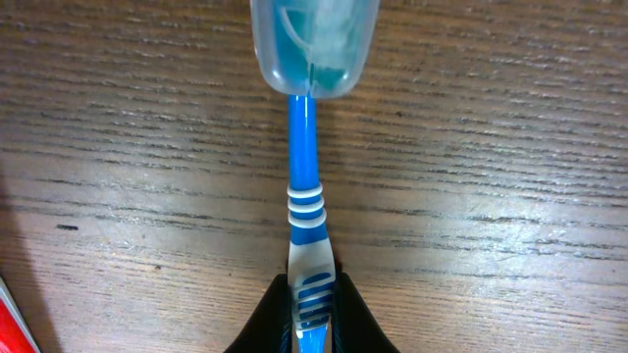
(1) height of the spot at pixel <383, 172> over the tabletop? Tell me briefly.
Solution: It's 0.0 centimetres up.
